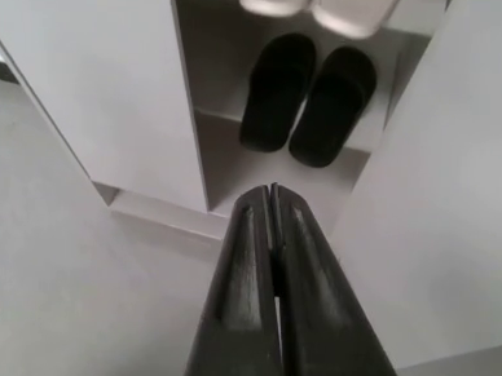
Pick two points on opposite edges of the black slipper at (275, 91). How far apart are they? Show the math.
Actual size: about 9.3 cm
Edges: (249, 81), (301, 102)
Size in pixels = sqrt((301 - 249)^2 + (102 - 81)^2) = 56 px
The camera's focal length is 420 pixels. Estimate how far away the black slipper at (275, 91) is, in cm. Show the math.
Depth = focal length * actual size / size in pixels = 420 * 9.3 / 56 = 69.8 cm
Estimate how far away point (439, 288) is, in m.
0.542
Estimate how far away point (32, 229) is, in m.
1.087
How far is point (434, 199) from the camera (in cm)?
49.3
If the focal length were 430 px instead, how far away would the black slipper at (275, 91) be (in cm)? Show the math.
Depth = focal length * actual size / size in pixels = 430 * 9.3 / 56 = 71.4 cm
